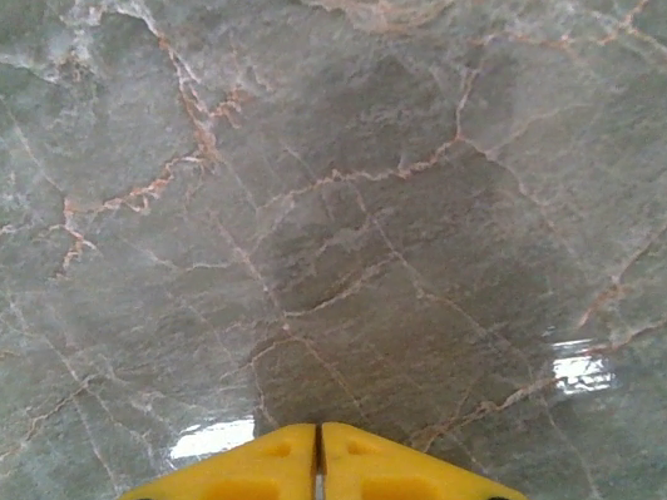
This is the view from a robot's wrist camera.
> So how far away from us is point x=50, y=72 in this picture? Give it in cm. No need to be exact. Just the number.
8
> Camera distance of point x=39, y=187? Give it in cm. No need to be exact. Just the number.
9
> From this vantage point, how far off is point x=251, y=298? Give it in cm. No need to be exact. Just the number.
9
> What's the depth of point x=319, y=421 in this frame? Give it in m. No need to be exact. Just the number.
0.09
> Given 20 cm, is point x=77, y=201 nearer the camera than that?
Yes.
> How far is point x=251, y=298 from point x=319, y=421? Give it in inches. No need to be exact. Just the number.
1
